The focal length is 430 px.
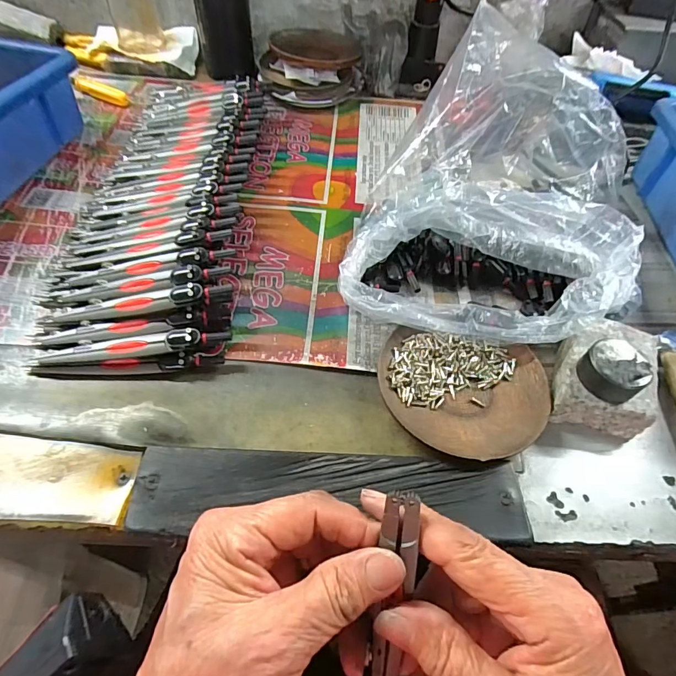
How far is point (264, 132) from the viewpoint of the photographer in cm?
49.1

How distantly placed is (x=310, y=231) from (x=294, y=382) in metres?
0.162

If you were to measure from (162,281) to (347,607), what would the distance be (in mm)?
240

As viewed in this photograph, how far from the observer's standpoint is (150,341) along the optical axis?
291mm

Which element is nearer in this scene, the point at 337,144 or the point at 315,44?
the point at 337,144

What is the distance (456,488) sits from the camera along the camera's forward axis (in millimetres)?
256

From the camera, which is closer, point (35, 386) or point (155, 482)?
point (155, 482)

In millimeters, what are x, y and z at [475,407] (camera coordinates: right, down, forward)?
(94, 47, 292)

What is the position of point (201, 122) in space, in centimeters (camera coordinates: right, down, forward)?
(-14.0, -22.1, 43.9)

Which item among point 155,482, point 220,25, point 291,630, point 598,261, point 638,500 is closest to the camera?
point 291,630

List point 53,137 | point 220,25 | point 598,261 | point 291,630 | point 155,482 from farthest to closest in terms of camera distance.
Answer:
1. point 220,25
2. point 53,137
3. point 598,261
4. point 155,482
5. point 291,630

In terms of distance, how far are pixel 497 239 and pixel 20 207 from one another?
42.2cm

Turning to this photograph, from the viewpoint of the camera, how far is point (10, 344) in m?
0.305

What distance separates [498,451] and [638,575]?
2.707 ft

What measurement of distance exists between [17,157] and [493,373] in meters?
0.456

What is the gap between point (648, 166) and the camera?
44.7 cm

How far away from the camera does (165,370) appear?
293mm

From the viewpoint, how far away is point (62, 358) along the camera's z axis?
284 millimetres

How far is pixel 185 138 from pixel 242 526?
1.273 ft

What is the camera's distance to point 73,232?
1.216 feet

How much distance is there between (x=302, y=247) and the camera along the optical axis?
0.383 m

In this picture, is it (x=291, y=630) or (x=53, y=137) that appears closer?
(x=291, y=630)

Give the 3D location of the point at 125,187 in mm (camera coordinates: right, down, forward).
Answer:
(-189, -134, 380)
